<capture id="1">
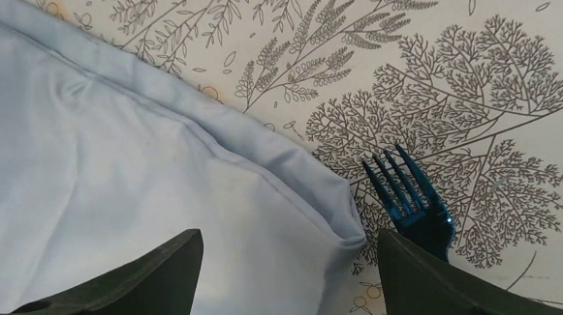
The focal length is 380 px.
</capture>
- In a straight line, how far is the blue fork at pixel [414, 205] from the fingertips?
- Roughly 0.063 m.
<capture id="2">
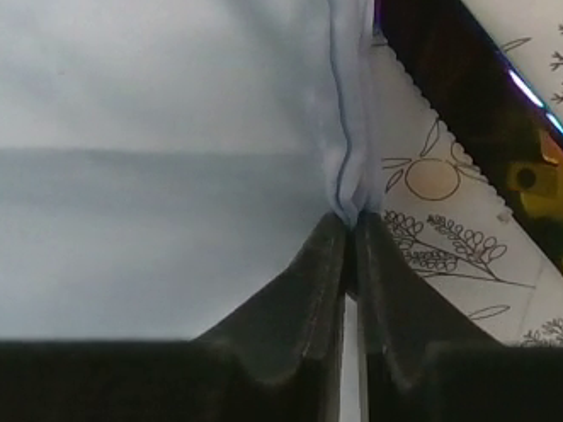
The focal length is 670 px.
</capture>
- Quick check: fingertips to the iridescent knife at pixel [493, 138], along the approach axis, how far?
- Roughly 0.008 m.
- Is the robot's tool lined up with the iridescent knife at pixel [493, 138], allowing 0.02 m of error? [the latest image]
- No.
